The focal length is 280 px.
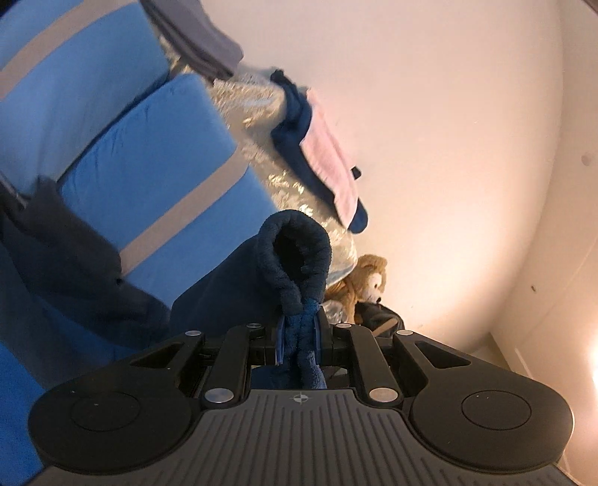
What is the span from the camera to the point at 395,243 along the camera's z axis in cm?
122.8

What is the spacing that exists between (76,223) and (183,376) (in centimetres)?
38.7

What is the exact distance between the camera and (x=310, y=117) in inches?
21.83

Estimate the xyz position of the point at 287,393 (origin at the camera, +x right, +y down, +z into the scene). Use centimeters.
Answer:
(-0.3, 3.7, 6.5)

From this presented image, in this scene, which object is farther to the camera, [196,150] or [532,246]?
[532,246]

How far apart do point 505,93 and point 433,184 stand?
1.834ft

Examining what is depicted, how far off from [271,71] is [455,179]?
0.886 meters

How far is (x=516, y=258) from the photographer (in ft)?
5.804

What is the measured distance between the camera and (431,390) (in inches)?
2.40

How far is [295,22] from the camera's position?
1.773 feet

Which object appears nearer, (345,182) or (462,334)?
(345,182)

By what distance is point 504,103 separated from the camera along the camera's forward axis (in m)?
0.811

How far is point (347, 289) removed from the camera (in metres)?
1.085

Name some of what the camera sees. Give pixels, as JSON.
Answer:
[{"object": "dark blue fleece garment", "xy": [295, 254]}]

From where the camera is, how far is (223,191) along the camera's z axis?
1.577 ft

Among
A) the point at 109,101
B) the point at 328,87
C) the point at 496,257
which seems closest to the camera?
the point at 109,101

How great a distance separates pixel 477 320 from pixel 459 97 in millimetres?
2488

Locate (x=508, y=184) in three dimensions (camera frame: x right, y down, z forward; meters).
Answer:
(1.127, -0.355, 1.153)
